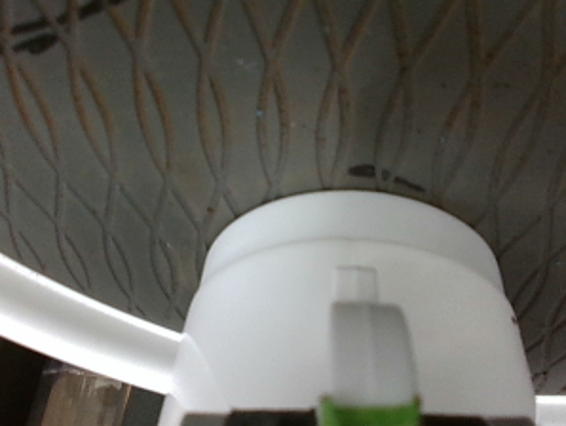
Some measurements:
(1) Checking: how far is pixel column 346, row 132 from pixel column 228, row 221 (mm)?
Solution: 33
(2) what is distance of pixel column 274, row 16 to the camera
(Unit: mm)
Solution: 80
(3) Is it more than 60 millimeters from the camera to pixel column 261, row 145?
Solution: yes
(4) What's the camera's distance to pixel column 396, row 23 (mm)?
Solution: 80
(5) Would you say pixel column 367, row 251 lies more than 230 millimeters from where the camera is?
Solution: no
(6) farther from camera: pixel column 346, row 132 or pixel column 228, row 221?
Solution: pixel column 228, row 221
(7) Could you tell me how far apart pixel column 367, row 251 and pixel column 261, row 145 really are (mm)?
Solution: 26
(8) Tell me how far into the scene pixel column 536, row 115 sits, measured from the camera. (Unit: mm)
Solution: 89
